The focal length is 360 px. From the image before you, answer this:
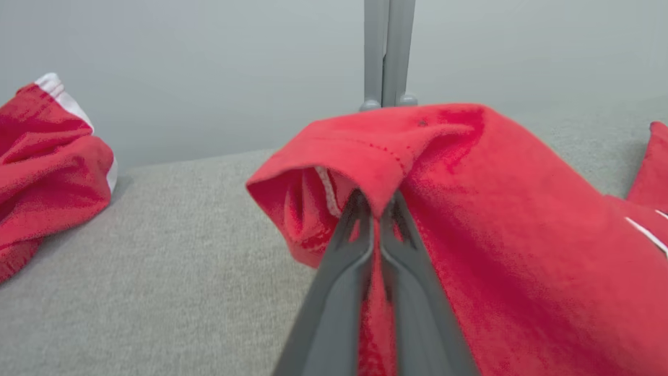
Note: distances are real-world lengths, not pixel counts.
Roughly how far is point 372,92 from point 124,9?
14.17 inches

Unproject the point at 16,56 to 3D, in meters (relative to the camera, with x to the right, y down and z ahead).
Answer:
(-0.396, -0.164, 0.453)

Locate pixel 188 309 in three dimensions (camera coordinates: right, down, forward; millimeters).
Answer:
(-79, 67, 201)

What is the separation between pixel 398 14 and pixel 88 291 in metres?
0.494

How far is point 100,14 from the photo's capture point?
0.440 m

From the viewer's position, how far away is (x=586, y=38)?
0.592m

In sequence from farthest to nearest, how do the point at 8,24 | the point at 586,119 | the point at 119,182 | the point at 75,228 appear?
the point at 8,24 → the point at 586,119 → the point at 119,182 → the point at 75,228

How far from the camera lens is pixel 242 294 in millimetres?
205

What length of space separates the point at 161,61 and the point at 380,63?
12.53 inches

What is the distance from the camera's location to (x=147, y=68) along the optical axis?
49.4cm

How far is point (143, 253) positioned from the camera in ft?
0.766

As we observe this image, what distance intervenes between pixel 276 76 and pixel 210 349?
434 mm

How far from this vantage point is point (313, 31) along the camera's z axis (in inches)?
19.70

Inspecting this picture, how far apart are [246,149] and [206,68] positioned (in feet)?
0.493

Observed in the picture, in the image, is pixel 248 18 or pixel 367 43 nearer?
pixel 248 18

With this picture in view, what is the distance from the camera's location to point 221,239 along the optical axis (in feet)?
0.775

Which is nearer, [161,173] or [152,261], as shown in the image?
[152,261]

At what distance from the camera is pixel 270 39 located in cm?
49.7

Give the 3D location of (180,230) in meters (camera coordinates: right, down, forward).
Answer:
(-0.103, 0.028, 0.246)

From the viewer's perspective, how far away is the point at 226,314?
0.197 metres

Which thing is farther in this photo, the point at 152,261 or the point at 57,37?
the point at 57,37

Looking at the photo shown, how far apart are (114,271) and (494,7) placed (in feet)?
1.940

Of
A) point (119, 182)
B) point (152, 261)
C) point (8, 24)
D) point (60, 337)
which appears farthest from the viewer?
point (8, 24)
